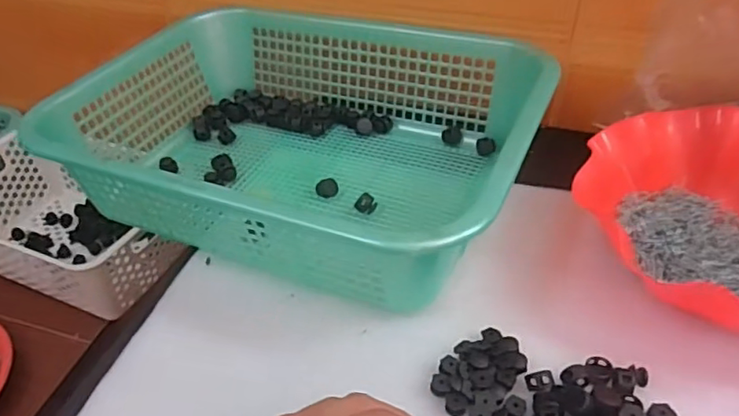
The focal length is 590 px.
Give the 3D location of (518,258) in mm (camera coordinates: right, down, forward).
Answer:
(118, 41, 472)

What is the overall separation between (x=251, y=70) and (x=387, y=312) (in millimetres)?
365

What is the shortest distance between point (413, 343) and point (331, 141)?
0.858ft

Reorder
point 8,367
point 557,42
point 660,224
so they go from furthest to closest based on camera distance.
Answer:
point 8,367
point 557,42
point 660,224

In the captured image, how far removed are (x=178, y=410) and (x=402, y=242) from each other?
9.09 inches

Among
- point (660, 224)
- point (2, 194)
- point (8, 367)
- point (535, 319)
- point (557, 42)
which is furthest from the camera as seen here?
point (2, 194)

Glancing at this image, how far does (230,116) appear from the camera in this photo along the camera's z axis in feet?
2.058

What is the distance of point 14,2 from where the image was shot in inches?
41.18

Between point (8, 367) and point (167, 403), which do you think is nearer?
point (167, 403)

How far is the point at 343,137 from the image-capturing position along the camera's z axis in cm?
59.9

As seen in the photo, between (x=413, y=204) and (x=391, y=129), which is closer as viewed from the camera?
(x=413, y=204)

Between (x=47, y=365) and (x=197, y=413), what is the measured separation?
1.040 feet

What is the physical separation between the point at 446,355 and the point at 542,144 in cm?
18.9

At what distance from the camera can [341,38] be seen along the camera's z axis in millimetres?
610

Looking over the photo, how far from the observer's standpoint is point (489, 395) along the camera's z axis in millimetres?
365

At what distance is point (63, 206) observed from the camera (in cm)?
89.4

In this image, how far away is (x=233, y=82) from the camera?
2.159ft

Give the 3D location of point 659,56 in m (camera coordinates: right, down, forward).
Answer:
(0.239, -0.124, 0.502)

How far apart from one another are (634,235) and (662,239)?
0.020 metres

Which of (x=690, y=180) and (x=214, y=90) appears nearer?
(x=690, y=180)

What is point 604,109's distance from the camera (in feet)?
1.895

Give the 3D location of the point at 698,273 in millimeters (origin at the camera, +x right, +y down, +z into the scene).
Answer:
(236, 48, 432)

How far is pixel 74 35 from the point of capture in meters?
1.101
